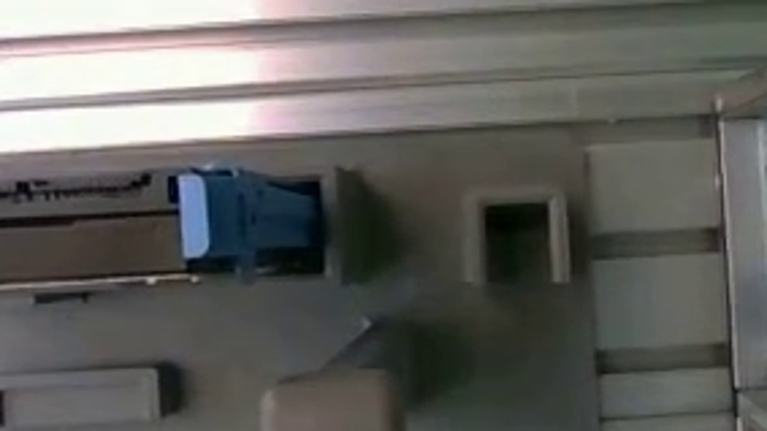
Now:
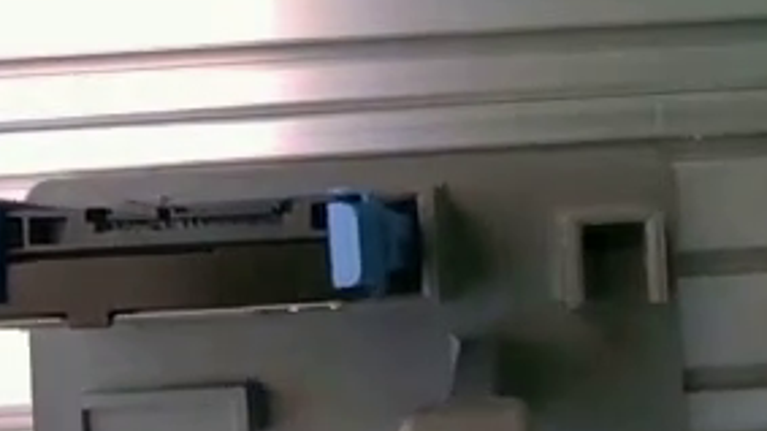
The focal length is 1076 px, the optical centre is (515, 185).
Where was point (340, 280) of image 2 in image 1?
[189, 251]
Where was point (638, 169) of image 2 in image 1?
[552, 152]
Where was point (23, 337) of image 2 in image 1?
out of view
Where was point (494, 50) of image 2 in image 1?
[410, 33]
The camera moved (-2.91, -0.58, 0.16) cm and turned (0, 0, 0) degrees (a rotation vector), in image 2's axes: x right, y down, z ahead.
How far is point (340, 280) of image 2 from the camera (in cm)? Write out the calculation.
Same point in image 1: (189, 251)
Lens distortion: small
With the camera's turn undone = (189, 251) rotated by (0, 0, 0) degrees = (189, 251)
Disparity in x = 189 - 340 = -151 px
Pixels from centre = 189 - 515 = -326 px
Depth = (focal length * move right - pixels from centre * move ahead) / disparity = (1076 * (-2.91) - (-326) * 0.16) / (-151) = (-3131.16 - (-52.16)) / (-151) = -3079 / (-151) = 20.4 cm
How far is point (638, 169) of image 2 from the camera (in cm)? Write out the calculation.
Same point in image 1: (552, 152)
Lens distortion: small
With the camera's turn undone = (552, 152) rotated by (0, 0, 0) degrees = (552, 152)
Disparity in x = 552 - 638 = -86 px
Pixels from centre = 552 - 515 = 37 px
Depth = (focal length * move right - pixels from centre * move ahead) / disparity = (1076 * (-2.91) - 37 * 0.16) / (-86) = (-3131.16 - 5.92) / (-86) = -3137.08 / (-86) = 36.5 cm
